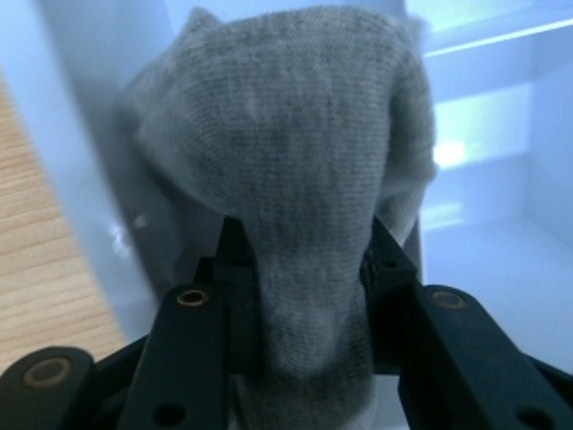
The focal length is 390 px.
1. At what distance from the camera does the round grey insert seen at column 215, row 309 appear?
Can't see any round grey insert
2. Give the pixel coordinates of the grey knitted sock.
column 301, row 153
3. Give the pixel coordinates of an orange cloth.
Not in frame
4. The spot at pixel column 280, row 280 is how far from the spot at pixel column 280, row 85?
Approximately 3.6 cm
